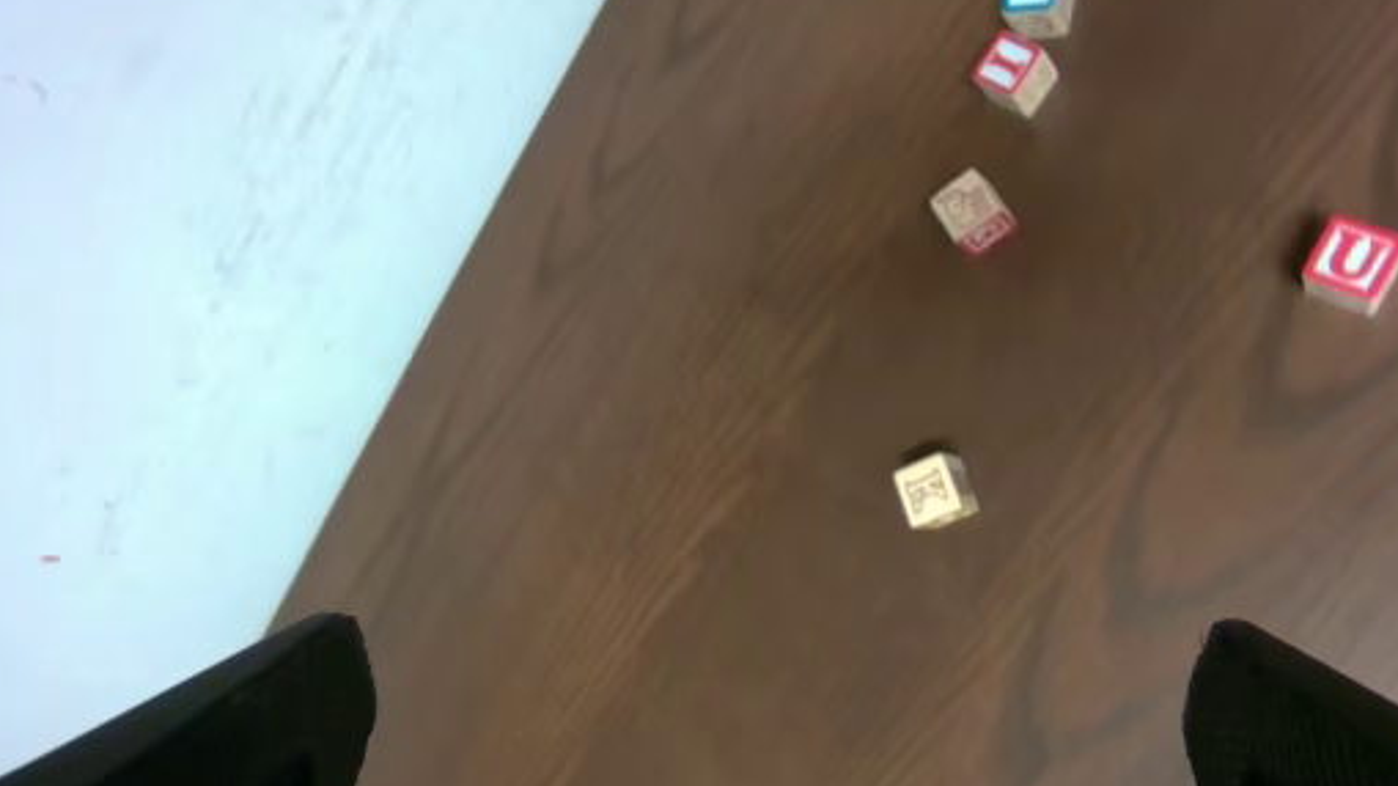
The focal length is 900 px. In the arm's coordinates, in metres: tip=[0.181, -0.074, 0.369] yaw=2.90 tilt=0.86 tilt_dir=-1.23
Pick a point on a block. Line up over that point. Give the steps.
Block: pixel (1358, 254)
Where the gripper would land: (1209, 586)
Error right in the image ≈ 0.074 m
Error up in the image ≈ 0.139 m
Image right, in the arm's axes = (cos(yaw), sin(yaw)) = (cos(2.90), sin(2.90)) = (-0.971, 0.239)
Image up, in the arm's axes = (-sin(yaw), cos(yaw)) = (-0.239, -0.971)
Move = error right × image right + error up × image up = 0.074 × (-0.971, 0.239) + 0.139 × (-0.239, -0.971) = (-0.105, -0.117) m
Target = tip + move = (0.181, -0.074) + (-0.105, -0.117) = (0.076, -0.191) m
Length of the move = √((-0.105)² + (-0.117)²) = 0.157 m
Lined up to begin with (within 0.02 m)? 0.157 ≥ 0.02, so no
